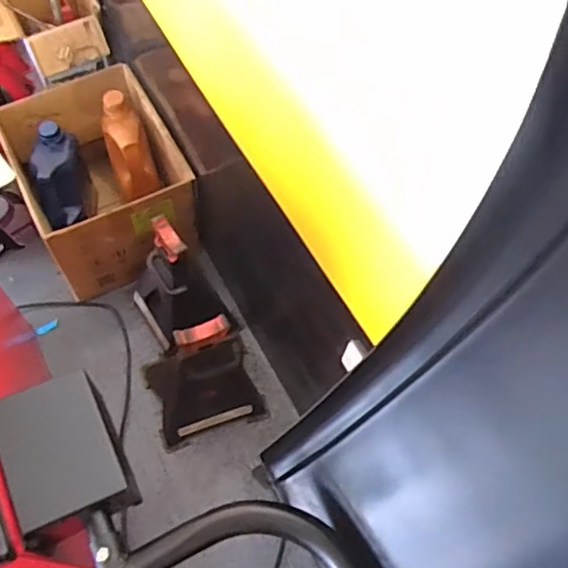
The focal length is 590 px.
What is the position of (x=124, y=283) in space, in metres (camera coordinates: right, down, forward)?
(-0.389, -0.002, 1.405)

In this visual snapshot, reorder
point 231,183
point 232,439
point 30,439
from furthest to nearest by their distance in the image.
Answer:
point 232,439 > point 231,183 > point 30,439

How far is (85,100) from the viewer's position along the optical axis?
1391 mm

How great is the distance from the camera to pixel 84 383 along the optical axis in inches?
28.95

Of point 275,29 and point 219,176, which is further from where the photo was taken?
point 219,176

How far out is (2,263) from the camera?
1446 mm

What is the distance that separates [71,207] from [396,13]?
0.912 metres

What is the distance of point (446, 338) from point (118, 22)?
126.3 cm

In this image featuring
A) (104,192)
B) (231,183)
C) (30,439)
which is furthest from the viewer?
(104,192)

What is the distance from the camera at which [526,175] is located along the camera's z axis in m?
0.334

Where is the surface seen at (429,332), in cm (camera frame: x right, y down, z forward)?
(12.5, 4.2, 52.5)

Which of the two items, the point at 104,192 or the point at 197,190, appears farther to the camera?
the point at 104,192

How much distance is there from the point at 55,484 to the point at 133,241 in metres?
0.732

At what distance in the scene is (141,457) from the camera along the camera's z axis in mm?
1306

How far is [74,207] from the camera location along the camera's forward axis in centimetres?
140.7

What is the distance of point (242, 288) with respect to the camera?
139.6 centimetres

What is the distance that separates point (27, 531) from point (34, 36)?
119.0 cm

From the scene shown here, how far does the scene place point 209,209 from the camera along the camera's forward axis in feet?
4.346

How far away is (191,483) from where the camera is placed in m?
1.311

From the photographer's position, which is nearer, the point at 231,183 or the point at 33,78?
the point at 231,183

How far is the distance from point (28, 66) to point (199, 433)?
1.170m

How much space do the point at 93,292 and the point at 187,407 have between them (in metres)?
0.374

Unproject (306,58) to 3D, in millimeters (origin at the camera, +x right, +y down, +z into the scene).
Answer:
(30, -311, 815)
